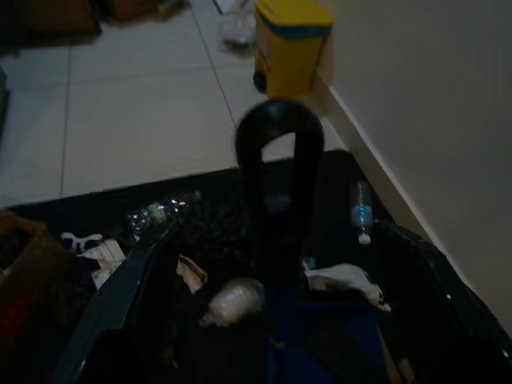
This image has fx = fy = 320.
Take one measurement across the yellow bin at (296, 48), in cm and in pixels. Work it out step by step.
True size ≈ 23.0 cm
Endpoints: (256, 48), (320, 49)
Apparent size = sqrt((320 - 256)^2 + (49 - 48)^2) = 64 px
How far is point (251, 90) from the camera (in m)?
1.234
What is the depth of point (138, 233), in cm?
79.6
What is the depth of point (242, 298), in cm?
68.6
